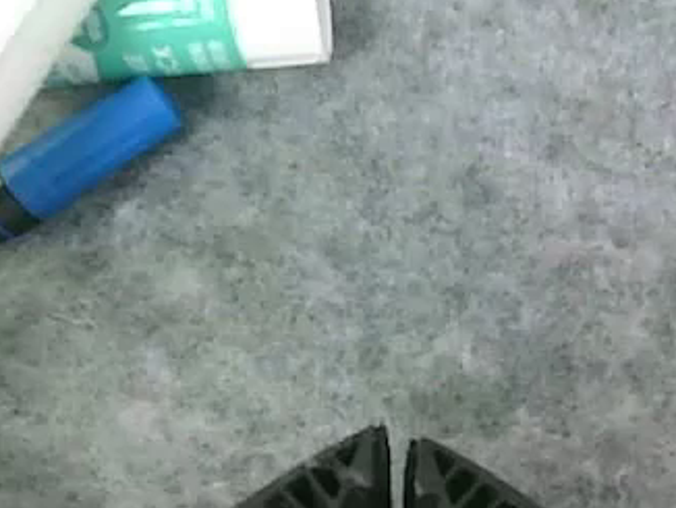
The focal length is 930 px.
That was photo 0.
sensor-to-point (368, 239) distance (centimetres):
15.9
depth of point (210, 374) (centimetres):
16.0
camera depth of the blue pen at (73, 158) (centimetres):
16.2
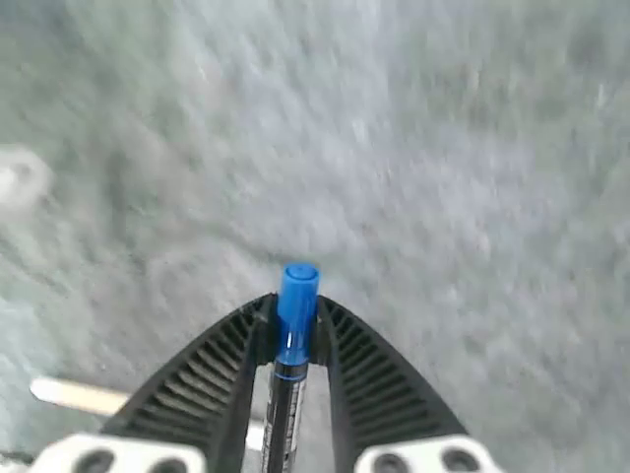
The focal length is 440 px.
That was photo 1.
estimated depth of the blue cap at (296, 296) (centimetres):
12.3
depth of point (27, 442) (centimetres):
27.8
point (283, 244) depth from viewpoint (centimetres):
23.0
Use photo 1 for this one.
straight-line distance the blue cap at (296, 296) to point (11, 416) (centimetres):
26.0
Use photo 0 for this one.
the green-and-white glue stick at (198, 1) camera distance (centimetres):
16.0
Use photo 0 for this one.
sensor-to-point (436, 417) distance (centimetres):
15.2
